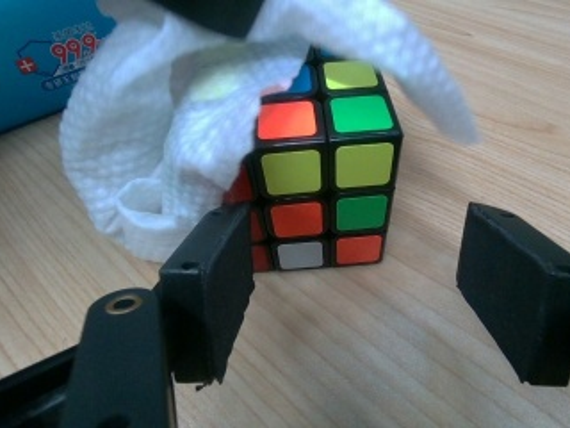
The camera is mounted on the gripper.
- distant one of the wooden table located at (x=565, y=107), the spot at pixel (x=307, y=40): The wooden table located at (x=565, y=107).
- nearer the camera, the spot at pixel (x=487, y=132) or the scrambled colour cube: The scrambled colour cube.
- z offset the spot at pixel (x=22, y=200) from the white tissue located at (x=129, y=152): 1.9 inches.
